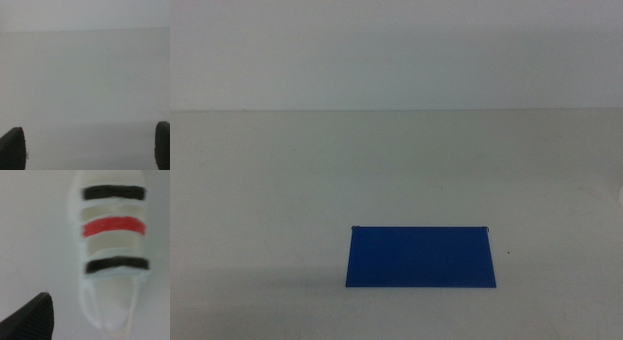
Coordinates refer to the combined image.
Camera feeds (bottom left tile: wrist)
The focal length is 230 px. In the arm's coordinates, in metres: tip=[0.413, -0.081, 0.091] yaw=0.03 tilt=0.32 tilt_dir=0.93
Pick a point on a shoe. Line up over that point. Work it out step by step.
Shoe: pixel (112, 242)
Spot straight below the gripper: (109, 291)
Gap right in the picture ≈ 0.000 m
Gap up in the picture ≈ 0.033 m
Picture right, in the arm's axes = (cos(yaw), sin(yaw)) = (cos(0.03), sin(0.03)) = (1.000, 0.030)
Picture up, in the arm's axes = (-sin(yaw), cos(yaw)) = (-0.030, 1.000)
Move = gap right * picture right + gap up * picture up = 0.000 * (1.000, 0.030) + 0.033 * (-0.030, 1.000) = (-0.001, 0.033) m
New position = tip + move = (0.413, -0.081) + (-0.001, 0.033) = (0.412, -0.048) m
Length of the move = sqrt((-0.001)^2 + 0.033^2) = 0.033 m
Lined up already (within 0.02 m)? 0.033 >= 0.02, so no
